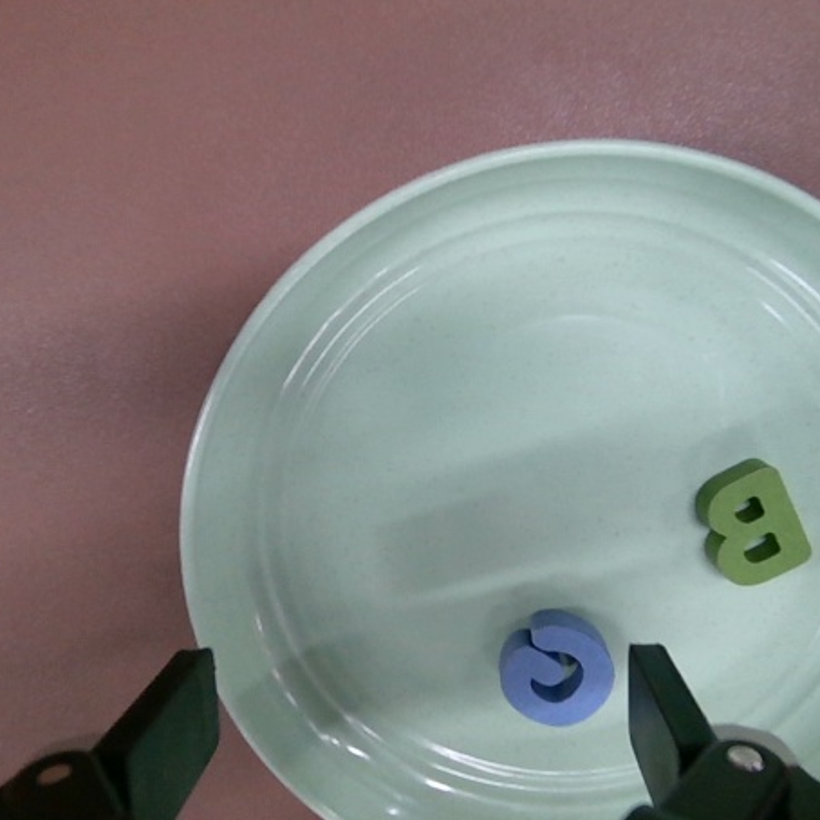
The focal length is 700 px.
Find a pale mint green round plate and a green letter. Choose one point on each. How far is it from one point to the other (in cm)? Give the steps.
Pale mint green round plate: at (466, 423), depth ≈ 18.6 cm
Green letter: at (755, 544), depth ≈ 18.9 cm
Difference in the image plane ≈ 8.5 cm
Depth difference = 18.9 - 18.6 = 0.3 cm
Straight-line distance = √(difference in the image plane² + depth difference²) = √(8.5² + 0.3²) = 8.5 cm
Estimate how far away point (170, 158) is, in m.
0.18
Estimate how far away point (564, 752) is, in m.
0.20
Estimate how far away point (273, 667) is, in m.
0.19
